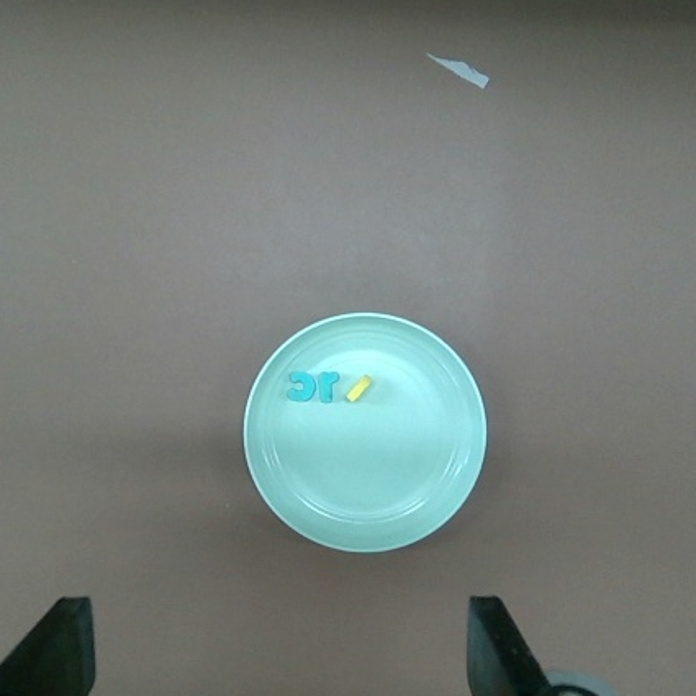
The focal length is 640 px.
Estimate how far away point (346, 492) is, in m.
0.540
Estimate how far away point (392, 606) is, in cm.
55.3
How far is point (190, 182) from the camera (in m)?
0.534
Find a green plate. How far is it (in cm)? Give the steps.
Location: (367, 470)
Endpoints: (244, 432), (485, 432)
Apparent size = 485 - 244 = 241 px
Actual size ~ 19.6 cm
Distance = focal length * actual size / apparent size = 640 * 19.6 / 241 = 52.0 cm
